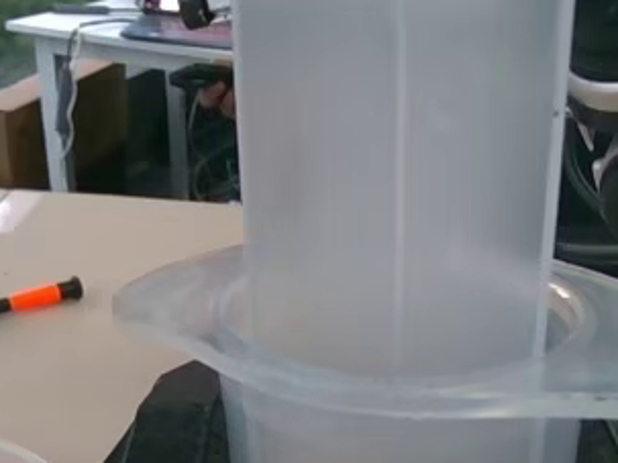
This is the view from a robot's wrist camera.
Question: How far is the spot at pixel (274, 266) from me, looking through this camera? (in centimetres)
Answer: 7.2 cm

Question: From the camera's point of view, is the spot at pixel (423, 141) or the spot at pixel (52, 35) farther away?
Answer: The spot at pixel (52, 35)

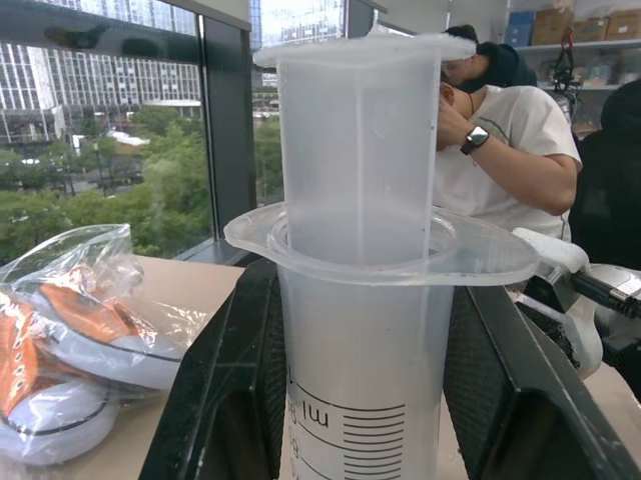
Question: How far is the spot at pixel (363, 340) from me, looking through this camera? (in centimetres)
Answer: 7.3 cm

Question: From the camera's point of view, is the spot at pixel (277, 265) or the spot at pixel (619, 122) farther away?
Answer: The spot at pixel (619, 122)

